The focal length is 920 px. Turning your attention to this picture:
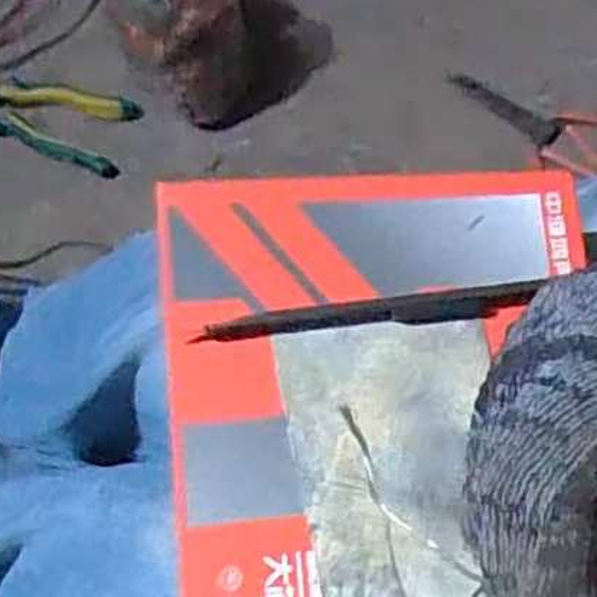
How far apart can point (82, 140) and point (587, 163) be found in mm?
450

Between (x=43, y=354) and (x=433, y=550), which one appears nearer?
(x=433, y=550)

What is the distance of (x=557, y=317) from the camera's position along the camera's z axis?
0.604 feet

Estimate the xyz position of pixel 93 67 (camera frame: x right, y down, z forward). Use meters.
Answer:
(-0.179, -0.203, 0.894)

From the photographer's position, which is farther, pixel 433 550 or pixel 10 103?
pixel 10 103

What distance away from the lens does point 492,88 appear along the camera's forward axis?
892 mm

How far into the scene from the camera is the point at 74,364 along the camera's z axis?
51.4 cm

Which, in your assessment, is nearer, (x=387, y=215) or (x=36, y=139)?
(x=387, y=215)

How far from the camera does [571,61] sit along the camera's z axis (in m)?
0.886

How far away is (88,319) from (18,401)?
0.356 feet

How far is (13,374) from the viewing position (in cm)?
60.0

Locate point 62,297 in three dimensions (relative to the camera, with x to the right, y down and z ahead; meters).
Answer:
(-0.134, 0.002, 0.562)

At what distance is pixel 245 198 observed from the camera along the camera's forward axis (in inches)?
13.02

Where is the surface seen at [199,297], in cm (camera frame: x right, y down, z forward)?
(-3.3, 0.1, 32.2)

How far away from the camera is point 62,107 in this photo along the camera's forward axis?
2.930 feet

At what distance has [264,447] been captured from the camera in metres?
0.308

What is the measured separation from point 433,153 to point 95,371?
0.456m

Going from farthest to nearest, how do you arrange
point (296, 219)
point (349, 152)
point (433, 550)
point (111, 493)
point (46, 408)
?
point (349, 152), point (46, 408), point (111, 493), point (296, 219), point (433, 550)

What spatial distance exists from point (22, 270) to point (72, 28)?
0.228 meters

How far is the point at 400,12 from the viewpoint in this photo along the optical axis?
890mm

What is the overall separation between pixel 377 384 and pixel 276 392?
3.4cm

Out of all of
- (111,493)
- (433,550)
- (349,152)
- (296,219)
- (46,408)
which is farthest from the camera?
(349,152)

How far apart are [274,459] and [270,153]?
0.580m
